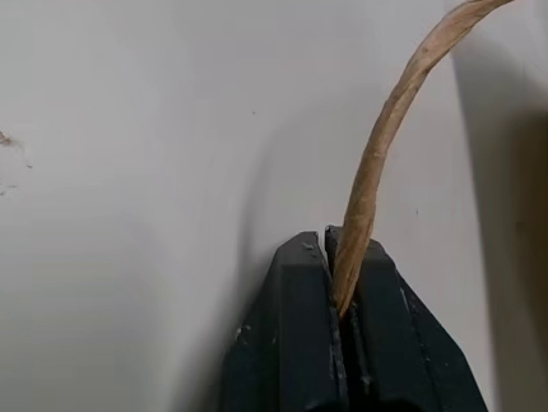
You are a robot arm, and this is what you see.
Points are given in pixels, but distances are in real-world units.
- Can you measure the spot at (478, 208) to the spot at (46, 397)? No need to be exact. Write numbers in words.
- one hundred thirteen millimetres
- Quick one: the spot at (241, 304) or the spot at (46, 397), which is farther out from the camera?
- the spot at (241, 304)
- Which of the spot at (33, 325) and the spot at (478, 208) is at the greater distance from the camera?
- the spot at (478, 208)
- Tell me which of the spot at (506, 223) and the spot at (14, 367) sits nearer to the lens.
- the spot at (14, 367)
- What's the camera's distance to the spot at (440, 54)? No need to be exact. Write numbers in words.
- eighty-six millimetres
